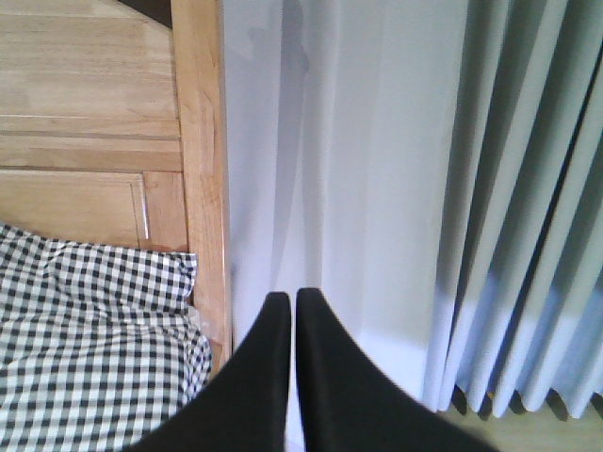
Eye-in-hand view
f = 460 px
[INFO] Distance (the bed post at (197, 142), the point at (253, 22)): 9.5 inches
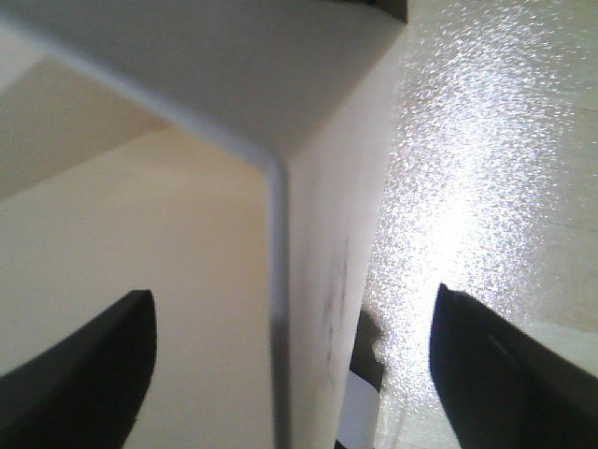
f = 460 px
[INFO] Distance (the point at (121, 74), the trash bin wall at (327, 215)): 1.9 inches
